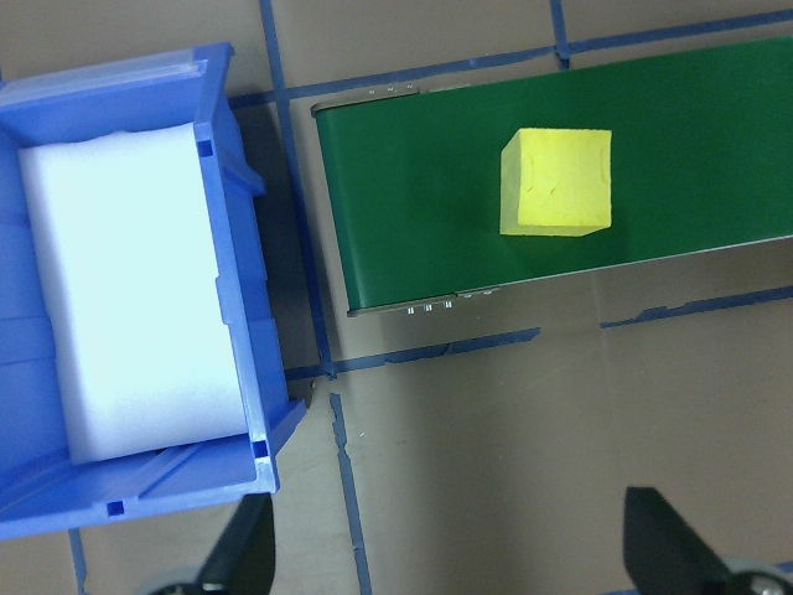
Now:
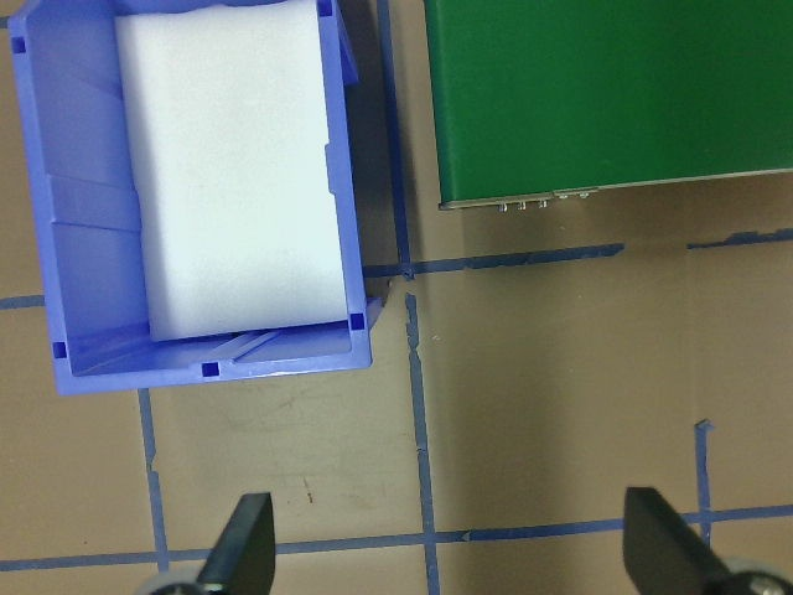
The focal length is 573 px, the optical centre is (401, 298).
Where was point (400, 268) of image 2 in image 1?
[322, 368]
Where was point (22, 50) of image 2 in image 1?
out of view
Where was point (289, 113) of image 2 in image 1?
[196, 230]
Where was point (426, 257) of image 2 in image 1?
[347, 355]
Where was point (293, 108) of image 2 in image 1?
[199, 225]
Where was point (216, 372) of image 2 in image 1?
[121, 511]
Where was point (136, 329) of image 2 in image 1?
[53, 456]
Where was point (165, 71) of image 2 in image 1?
[71, 197]
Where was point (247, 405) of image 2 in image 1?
[178, 518]
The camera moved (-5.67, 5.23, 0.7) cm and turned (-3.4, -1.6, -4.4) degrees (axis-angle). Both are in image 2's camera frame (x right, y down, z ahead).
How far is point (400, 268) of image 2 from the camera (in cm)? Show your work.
Match in image 1: (322, 368)
Lens distortion: small
Corrected for the turn = (322, 368) rotated by (3.4, 1.6, 4.4) degrees = (335, 328)
Parallax in x = 335 - 400 = -65 px
Pixels from centre = 335 - 401 = -66 px
Depth = (focal length * move right - pixels from centre * move ahead) / parallax = (573 * (-5.67) - (-66) * 0.7) / (-65) = (-3248.91 - (-46.2)) / (-65) = -3202.71 / (-65) = 49.3 cm
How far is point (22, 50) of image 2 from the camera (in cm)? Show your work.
Match in image 1: out of view, so can't triangulate
Depth by eye ≈ 35.5 cm
